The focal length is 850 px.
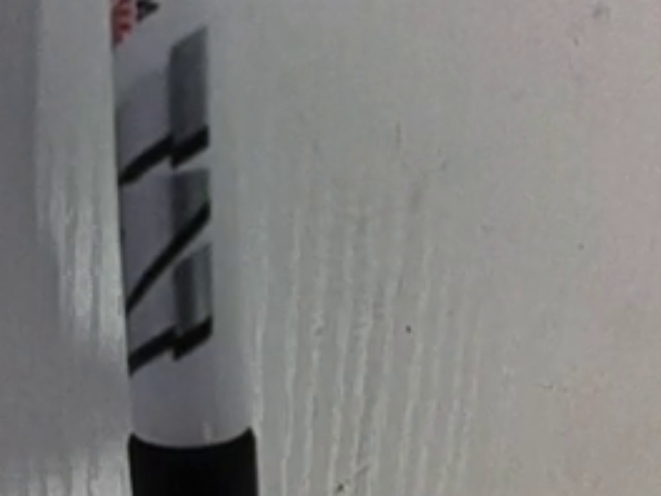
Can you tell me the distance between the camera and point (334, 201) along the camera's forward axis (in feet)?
0.41

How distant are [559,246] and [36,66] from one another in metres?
0.10

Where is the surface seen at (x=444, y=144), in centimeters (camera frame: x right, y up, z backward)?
(1.8, 1.6, -13.3)

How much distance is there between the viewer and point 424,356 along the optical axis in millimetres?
142

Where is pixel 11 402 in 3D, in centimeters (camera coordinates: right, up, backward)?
(-4.3, -2.2, -10.9)

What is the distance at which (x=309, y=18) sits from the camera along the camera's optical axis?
117 mm

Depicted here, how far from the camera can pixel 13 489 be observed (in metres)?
0.11

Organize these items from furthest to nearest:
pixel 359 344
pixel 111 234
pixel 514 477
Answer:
pixel 514 477 → pixel 359 344 → pixel 111 234

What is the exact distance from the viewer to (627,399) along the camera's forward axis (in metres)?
0.17

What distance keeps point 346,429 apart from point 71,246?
0.182 ft

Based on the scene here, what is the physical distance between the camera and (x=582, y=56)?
0.473 ft

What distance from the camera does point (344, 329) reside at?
0.13 meters

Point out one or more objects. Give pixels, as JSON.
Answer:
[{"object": "marker", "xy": [171, 86]}]

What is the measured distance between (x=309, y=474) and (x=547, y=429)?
53 millimetres

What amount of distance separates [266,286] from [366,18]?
42mm

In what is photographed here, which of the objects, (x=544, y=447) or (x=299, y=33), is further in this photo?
(x=544, y=447)

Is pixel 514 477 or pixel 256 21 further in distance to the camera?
pixel 514 477

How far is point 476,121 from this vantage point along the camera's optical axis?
13.5cm
